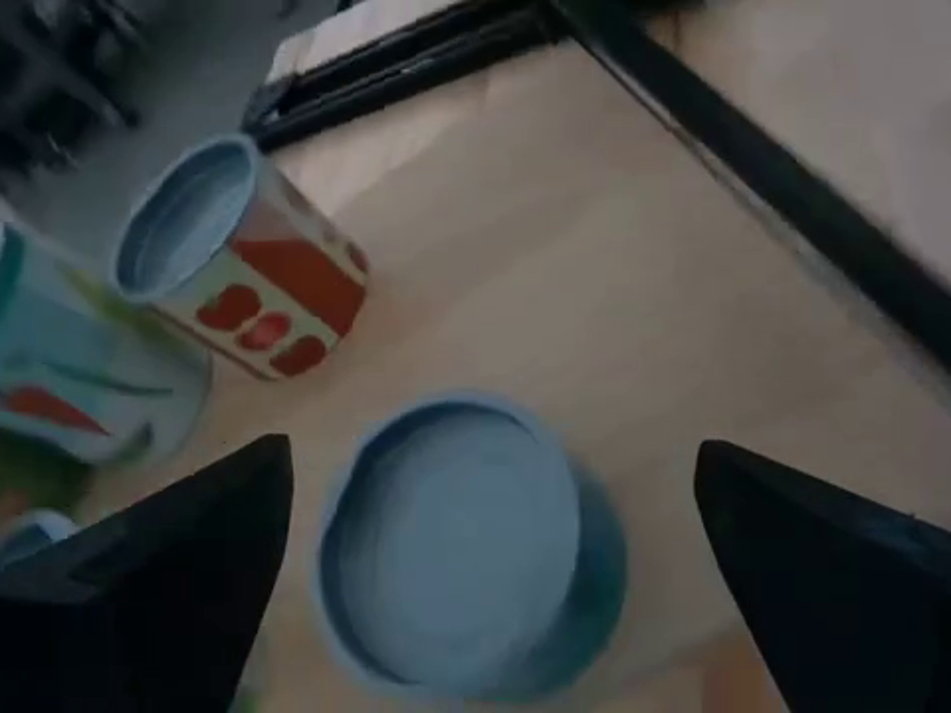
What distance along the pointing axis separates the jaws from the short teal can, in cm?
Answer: The fingertips would come level with the short teal can after a forward move of 1.7 centimetres.
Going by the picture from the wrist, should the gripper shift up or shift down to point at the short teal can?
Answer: In image space, the end effector points at the short teal can after moving down.
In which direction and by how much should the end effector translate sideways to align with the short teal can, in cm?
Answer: Measured left/right from the fingertips, the short teal can sits 0.7 centimetres to the left.
